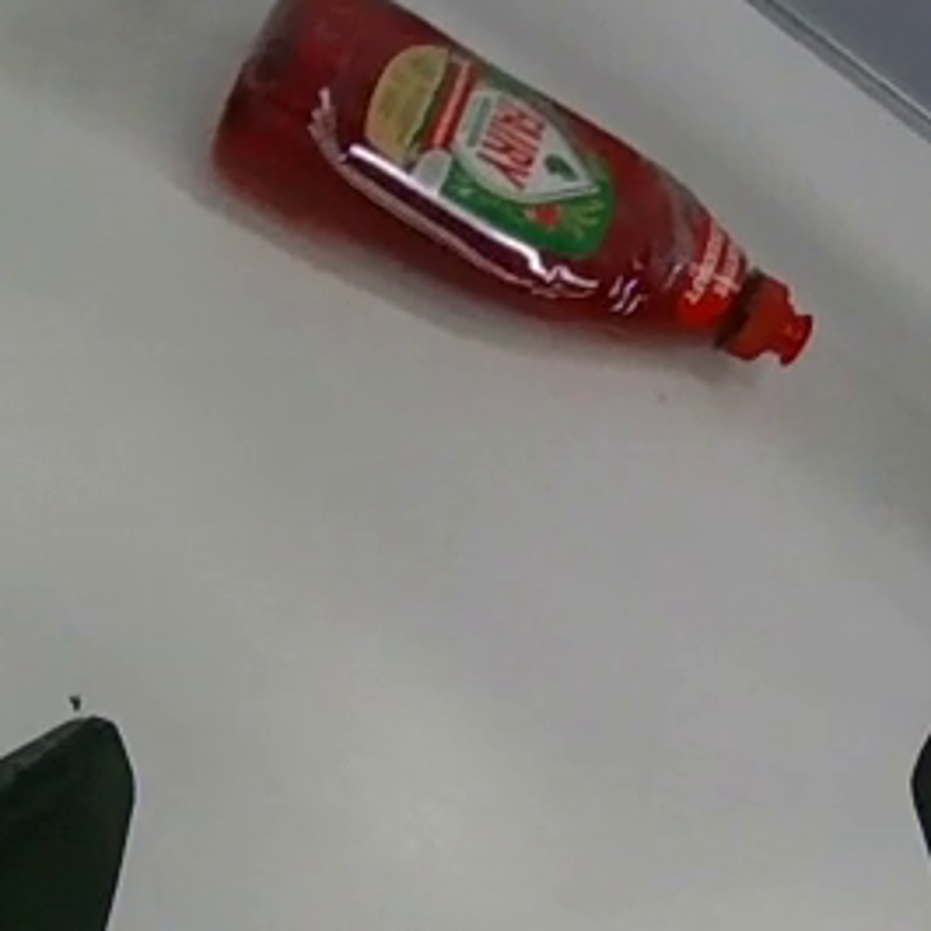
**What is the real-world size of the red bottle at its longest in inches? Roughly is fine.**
8

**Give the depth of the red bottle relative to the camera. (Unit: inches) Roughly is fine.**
16

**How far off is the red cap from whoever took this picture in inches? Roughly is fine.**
18

